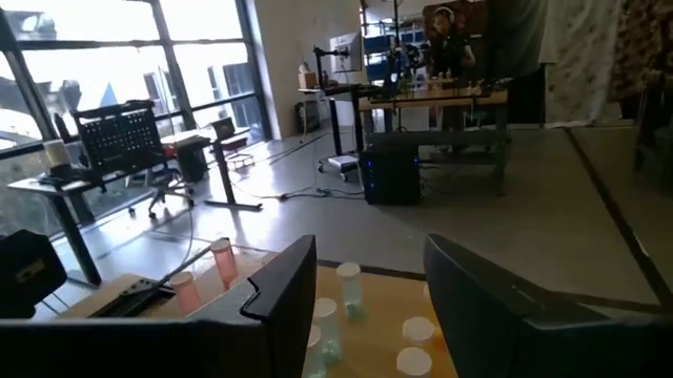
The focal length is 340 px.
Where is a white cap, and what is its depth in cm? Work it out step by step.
Position in the image: (414, 361)
Endpoints: (396, 362), (431, 362)
Apparent span = 431 - 396 = 35 px
Actual span ≈ 2.7 cm
Distance from the camera = focal length × actual span / apparent span = 340 × 2.7 / 35 = 26.2 cm
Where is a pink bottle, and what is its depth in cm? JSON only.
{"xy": [221, 247], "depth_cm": 48.0}
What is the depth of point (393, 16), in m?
4.948
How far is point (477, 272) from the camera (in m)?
0.078
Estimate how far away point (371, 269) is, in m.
2.182
